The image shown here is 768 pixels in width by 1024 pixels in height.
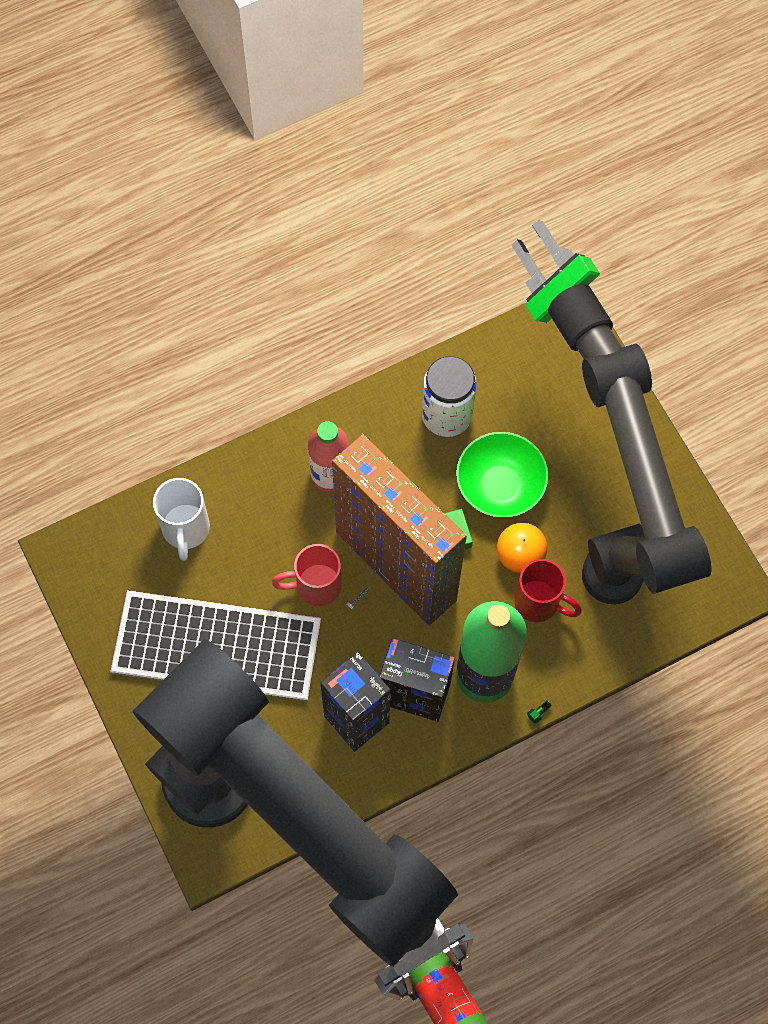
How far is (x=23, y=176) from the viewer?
375.8 cm

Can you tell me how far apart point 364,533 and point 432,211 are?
135.8 centimetres

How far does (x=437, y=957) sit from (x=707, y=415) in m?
1.63

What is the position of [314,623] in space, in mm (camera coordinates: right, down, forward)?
(-106, 170, 2642)

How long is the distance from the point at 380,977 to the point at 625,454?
771 mm

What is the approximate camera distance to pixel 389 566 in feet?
8.49

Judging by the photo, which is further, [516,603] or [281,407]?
[281,407]

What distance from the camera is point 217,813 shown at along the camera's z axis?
252.1 centimetres

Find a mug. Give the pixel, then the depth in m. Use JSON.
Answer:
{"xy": [314, 575], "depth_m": 2.679}

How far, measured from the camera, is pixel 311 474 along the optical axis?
2709 mm

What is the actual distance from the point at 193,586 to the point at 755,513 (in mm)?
1335

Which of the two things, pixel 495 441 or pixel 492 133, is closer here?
pixel 495 441

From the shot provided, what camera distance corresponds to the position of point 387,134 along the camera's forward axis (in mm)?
3800

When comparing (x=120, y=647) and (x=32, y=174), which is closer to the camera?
(x=120, y=647)

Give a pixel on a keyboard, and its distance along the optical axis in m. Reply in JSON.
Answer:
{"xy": [231, 627], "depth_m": 2.636}

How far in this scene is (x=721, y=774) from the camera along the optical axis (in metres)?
3.32

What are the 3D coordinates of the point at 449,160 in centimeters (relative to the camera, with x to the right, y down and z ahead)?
(14.3, -76.5, 377.8)

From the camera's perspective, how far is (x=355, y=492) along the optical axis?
8.007ft

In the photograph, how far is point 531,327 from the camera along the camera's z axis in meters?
2.83
